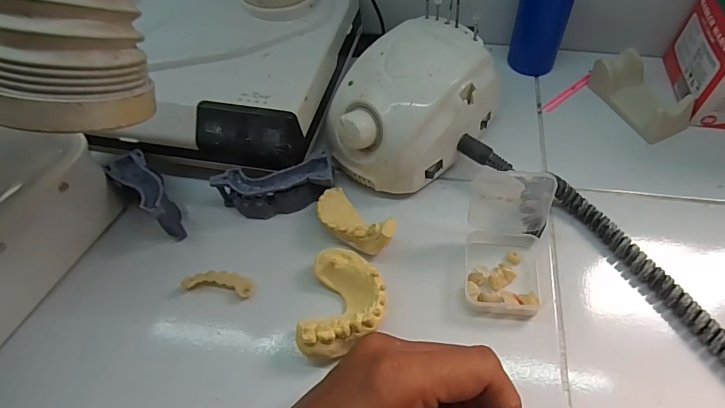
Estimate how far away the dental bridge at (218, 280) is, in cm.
28.4
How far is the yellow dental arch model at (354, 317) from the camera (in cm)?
26.9
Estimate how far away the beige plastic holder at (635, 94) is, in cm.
39.2
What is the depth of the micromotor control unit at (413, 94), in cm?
33.8
